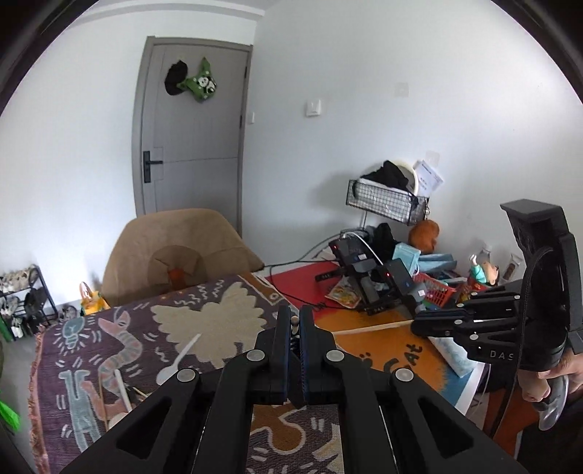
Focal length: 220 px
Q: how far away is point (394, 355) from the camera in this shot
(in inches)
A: 16.6 in
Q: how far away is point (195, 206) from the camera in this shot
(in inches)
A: 64.1 in
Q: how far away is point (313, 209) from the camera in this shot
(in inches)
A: 45.3 in
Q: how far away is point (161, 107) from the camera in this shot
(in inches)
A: 44.0 in
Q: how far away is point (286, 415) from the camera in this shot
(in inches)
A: 11.5 in
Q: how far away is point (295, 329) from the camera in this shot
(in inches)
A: 4.8 in
